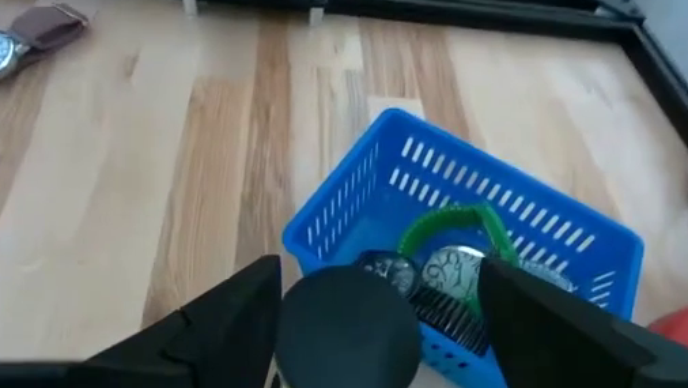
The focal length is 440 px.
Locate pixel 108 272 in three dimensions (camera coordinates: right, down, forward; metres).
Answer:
(-0.126, 0.042, 0.232)

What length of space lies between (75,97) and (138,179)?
0.087m

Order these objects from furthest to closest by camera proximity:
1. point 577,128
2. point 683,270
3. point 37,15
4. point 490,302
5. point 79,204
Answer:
point 577,128, point 37,15, point 683,270, point 79,204, point 490,302

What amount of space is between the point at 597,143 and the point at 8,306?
40.6cm

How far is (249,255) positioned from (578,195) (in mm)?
234

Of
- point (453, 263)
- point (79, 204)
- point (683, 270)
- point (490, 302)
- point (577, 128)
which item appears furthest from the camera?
point (577, 128)

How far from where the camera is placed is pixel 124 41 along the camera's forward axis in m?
0.340

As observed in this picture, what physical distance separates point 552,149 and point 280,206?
216 mm

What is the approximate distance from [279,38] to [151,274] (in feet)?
0.740

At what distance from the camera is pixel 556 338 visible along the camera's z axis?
7.4 cm

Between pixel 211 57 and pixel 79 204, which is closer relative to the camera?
pixel 79 204

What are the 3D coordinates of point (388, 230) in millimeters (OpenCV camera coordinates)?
(27, 23, 276)

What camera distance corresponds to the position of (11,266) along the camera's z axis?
0.743ft

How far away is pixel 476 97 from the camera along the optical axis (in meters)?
0.365

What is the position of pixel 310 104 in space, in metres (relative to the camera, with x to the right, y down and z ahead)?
(-0.025, -0.067, 0.331)

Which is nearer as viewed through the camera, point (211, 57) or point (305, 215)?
point (305, 215)

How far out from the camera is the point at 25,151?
0.268 meters

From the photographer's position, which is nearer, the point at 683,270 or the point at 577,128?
the point at 683,270

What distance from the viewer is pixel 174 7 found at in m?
0.375

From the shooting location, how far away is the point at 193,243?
250mm

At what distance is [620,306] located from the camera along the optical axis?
0.203 m

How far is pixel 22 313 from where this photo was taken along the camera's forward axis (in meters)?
0.213

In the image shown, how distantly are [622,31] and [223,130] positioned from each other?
401mm
